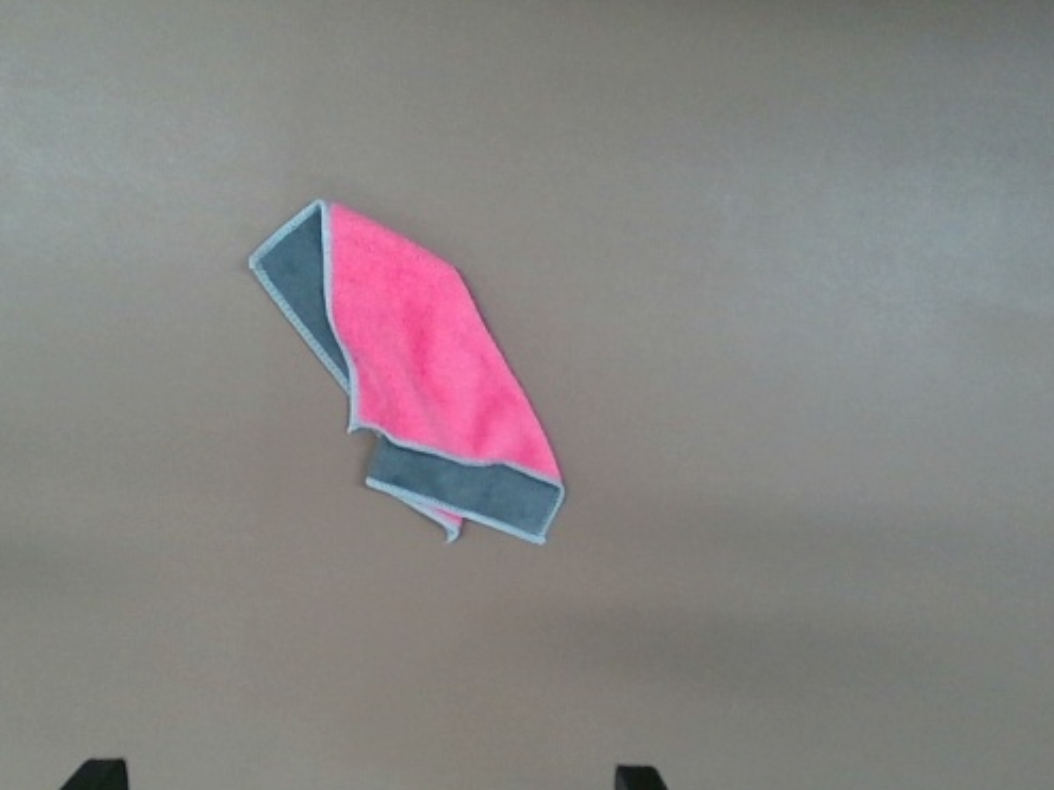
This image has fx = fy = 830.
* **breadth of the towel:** 4.3 inches
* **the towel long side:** 9.9 inches
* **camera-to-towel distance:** 21.9 inches
